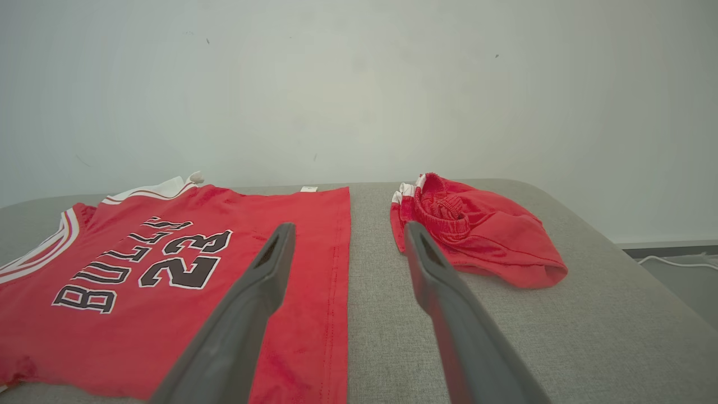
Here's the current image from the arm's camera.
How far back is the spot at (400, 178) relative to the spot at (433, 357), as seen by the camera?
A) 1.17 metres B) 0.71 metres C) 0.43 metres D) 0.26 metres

C

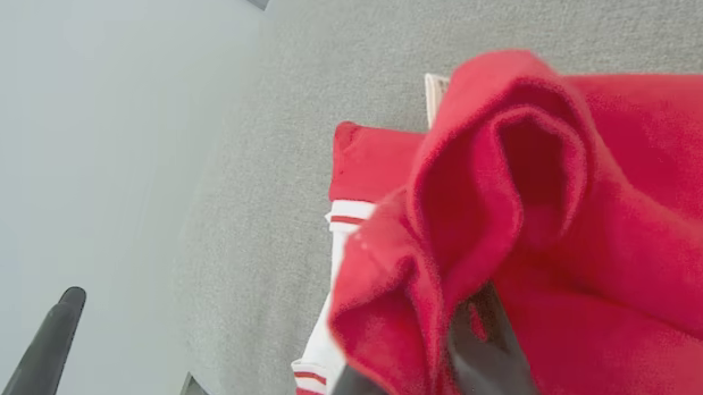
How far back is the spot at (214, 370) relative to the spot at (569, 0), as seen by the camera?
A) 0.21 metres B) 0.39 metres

A

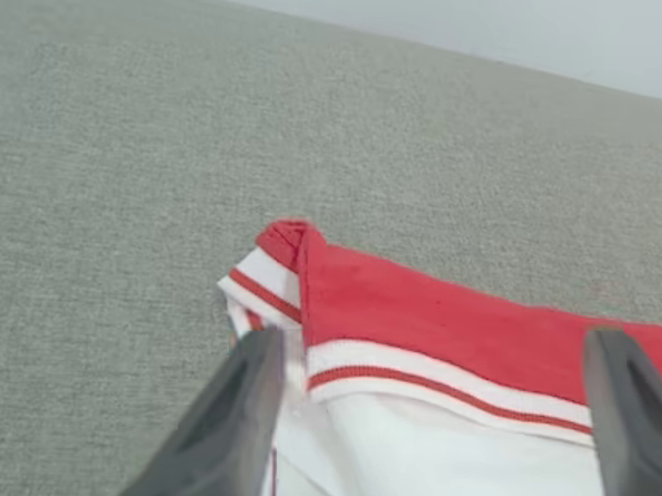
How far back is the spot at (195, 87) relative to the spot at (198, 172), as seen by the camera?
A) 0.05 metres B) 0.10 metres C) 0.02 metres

A

